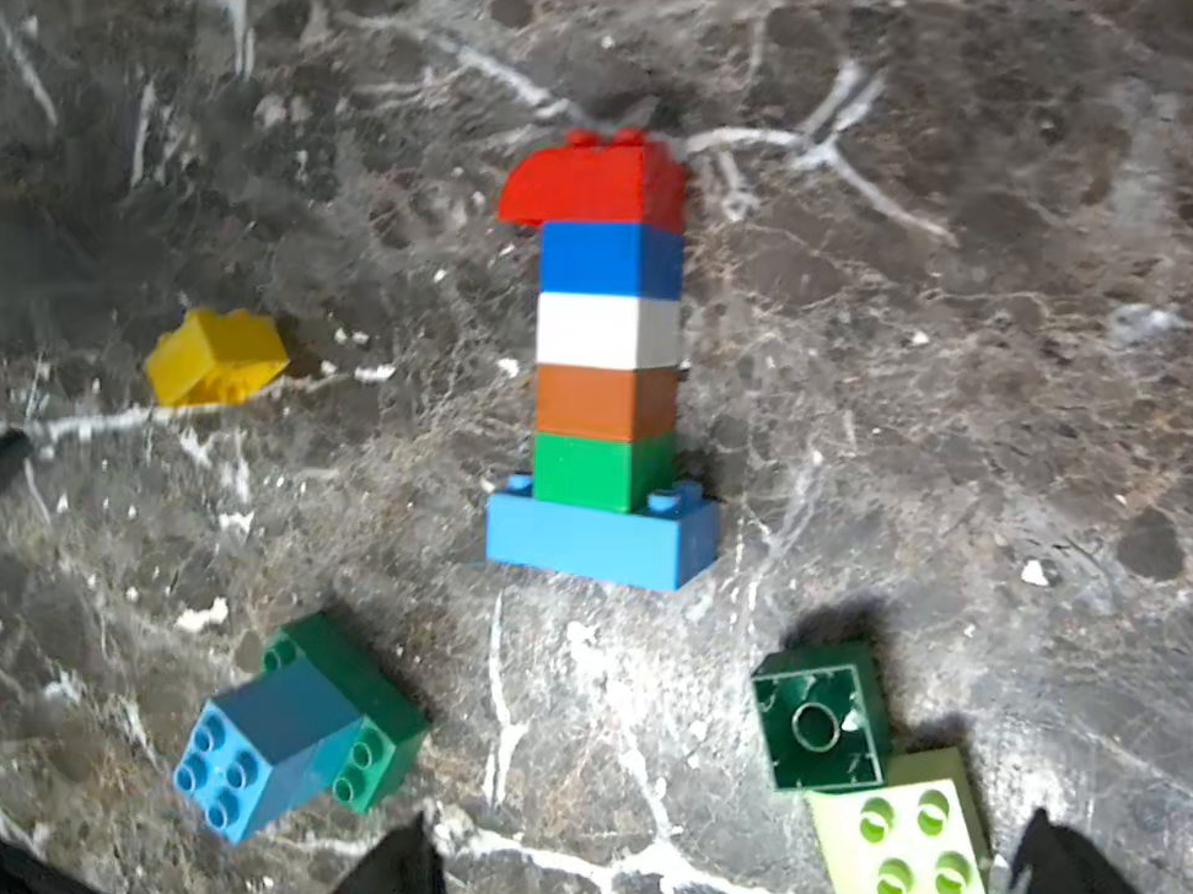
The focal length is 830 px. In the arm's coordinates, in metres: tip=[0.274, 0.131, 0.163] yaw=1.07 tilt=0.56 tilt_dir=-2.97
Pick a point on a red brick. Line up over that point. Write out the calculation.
Red brick: pixel (592, 183)
Where the gripper would land: (922, 560)
Error right in the picture: about -0.087 m
Error up in the picture: about 0.101 m
Picture right, in the arm's axes = (cos(yaw), sin(yaw)) = (cos(1.07), sin(1.07)) = (0.480, 0.877)
Picture up, in the arm's axes = (-sin(yaw), cos(yaw)) = (-0.877, 0.480)
Move = error right * picture right + error up * picture up = -0.087 * (0.480, 0.877) + 0.101 * (-0.877, 0.480) = (-0.130, -0.028) m
Target = tip + move = (0.274, 0.131) + (-0.130, -0.028) = (0.144, 0.103) m
Distance to move = sqrt((-0.130)^2 + (-0.028)^2) = 0.133 m
Lined up to begin with (within 0.02 m)? 0.133 >= 0.02, so no
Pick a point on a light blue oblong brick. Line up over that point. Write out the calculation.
Light blue oblong brick: pixel (602, 539)
Where the gripper would land: (922, 560)
Error right in the picture: about -0.086 m
Error up in the picture: about 0.005 m
Picture right, in the arm's axes = (cos(yaw), sin(yaw)) = (cos(1.07), sin(1.07)) = (0.480, 0.877)
Picture up, in the arm's axes = (-sin(yaw), cos(yaw)) = (-0.877, 0.480)
Move = error right * picture right + error up * picture up = -0.086 * (0.480, 0.877) + 0.005 * (-0.877, 0.480) = (-0.046, -0.073) m
Target = tip + move = (0.274, 0.131) + (-0.046, -0.073) = (0.228, 0.058) m
Distance to move = sqrt((-0.046)^2 + (-0.073)^2) = 0.086 m
Lined up to begin with (within 0.02 m)? 0.086 >= 0.02, so no
